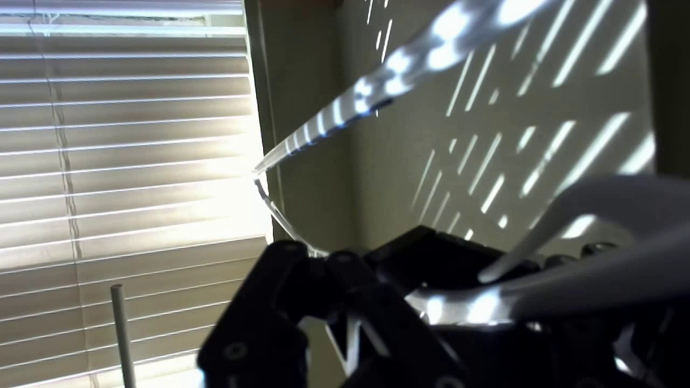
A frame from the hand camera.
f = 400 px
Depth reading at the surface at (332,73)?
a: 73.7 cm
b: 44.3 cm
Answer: b
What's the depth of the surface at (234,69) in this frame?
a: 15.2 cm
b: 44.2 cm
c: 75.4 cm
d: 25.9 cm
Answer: b
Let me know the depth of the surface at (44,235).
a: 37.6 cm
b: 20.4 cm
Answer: a
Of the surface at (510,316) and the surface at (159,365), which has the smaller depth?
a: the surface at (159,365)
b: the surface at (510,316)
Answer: b
